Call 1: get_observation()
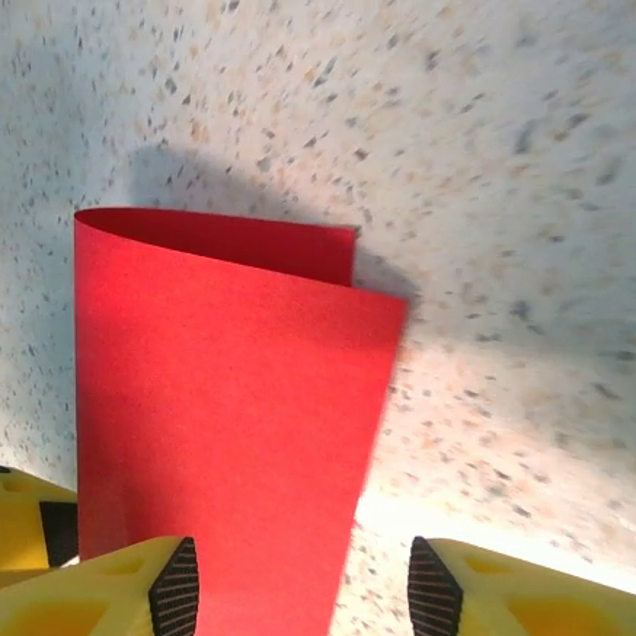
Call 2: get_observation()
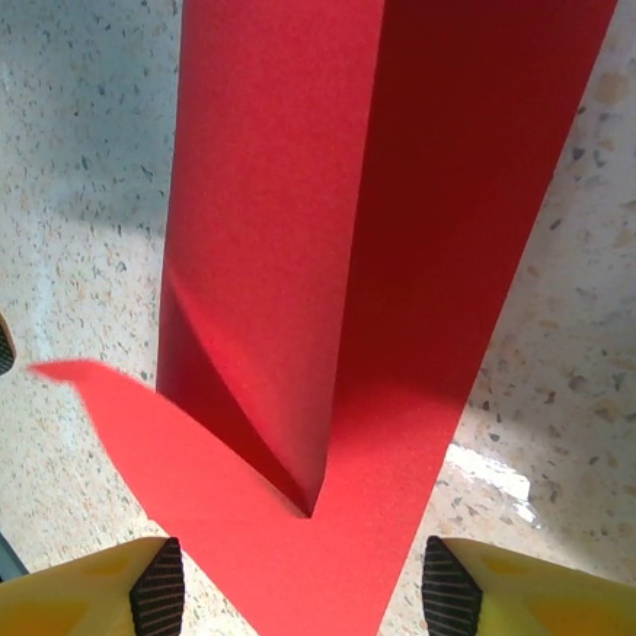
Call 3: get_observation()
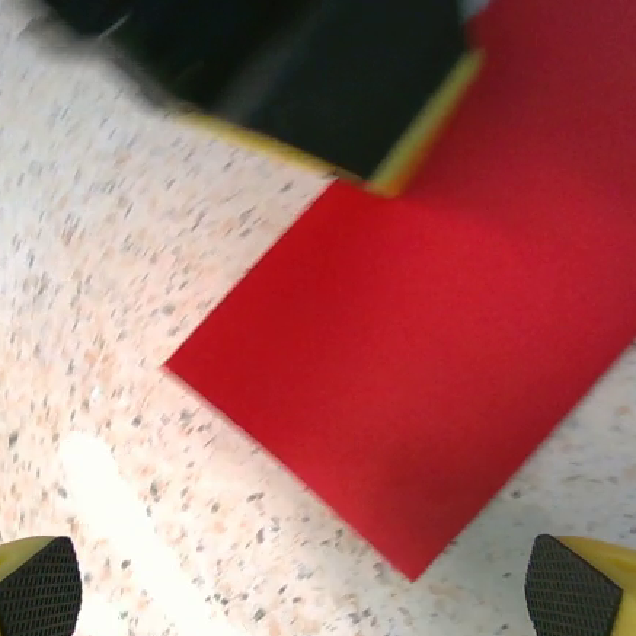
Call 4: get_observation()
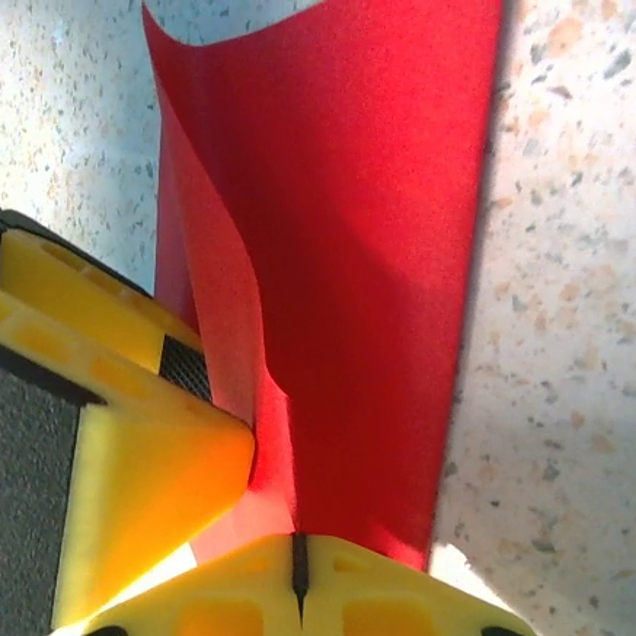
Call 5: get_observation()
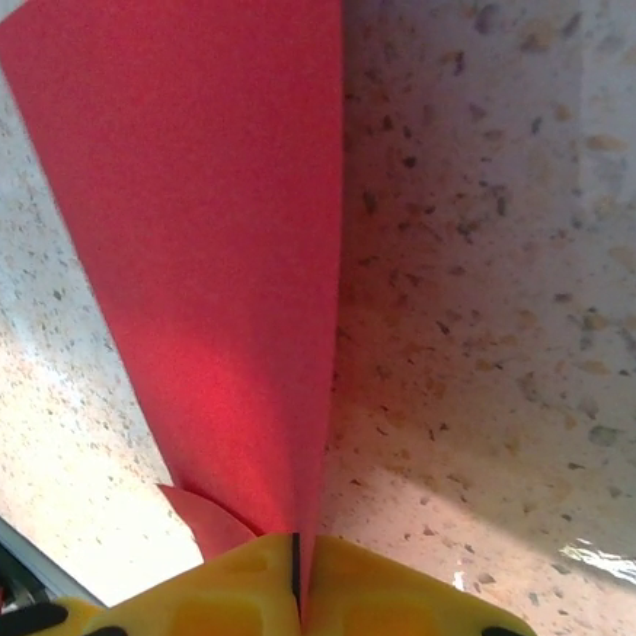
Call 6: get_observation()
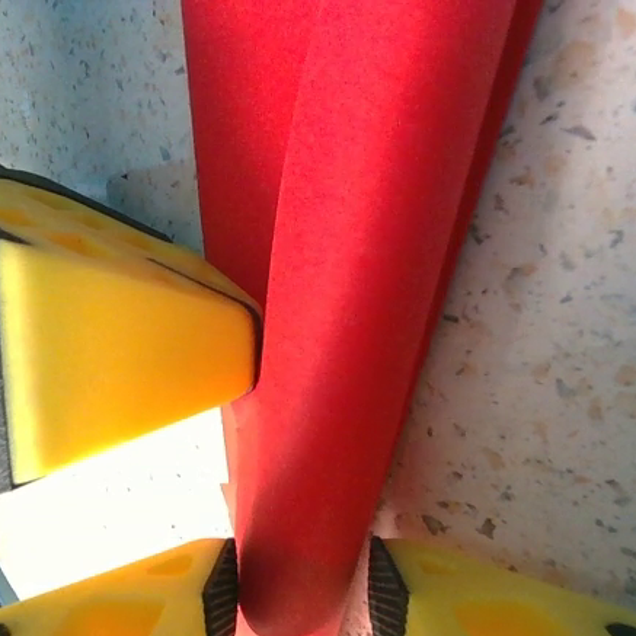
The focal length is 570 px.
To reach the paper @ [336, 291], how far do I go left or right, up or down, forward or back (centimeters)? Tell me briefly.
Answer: About 0.4 cm right, 4.8 cm up and 0.2 cm back.
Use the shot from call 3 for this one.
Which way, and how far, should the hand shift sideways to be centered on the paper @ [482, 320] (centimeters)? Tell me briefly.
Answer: Close to 5.4 cm right.
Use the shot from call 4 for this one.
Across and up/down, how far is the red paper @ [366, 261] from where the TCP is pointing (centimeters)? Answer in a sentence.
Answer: You'd go 1.1 cm right and 4.2 cm up.
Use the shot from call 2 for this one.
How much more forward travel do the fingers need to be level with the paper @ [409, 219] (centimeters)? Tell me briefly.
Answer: Approx. 3.1 cm.
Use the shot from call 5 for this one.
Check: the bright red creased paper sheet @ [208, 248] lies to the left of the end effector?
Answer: Yes.
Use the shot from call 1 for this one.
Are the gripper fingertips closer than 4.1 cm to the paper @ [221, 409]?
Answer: No.
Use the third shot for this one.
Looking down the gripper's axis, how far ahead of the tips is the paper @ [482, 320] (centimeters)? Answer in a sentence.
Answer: That'd be 8.8 cm.
